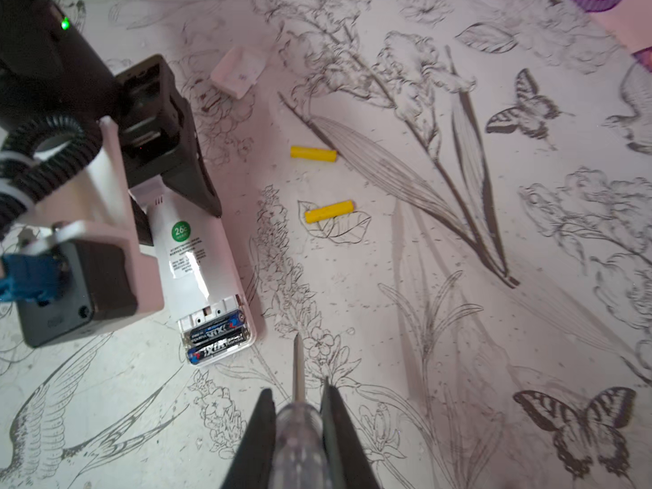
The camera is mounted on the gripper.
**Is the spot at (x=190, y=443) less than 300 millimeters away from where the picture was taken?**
yes

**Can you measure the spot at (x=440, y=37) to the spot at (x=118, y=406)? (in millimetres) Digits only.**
453

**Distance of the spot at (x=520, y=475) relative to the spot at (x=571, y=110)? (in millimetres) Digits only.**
319

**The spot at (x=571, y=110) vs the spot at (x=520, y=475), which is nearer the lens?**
spot at (x=520, y=475)

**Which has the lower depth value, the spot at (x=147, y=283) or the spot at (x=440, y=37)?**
spot at (x=147, y=283)

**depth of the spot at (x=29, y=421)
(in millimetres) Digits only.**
200

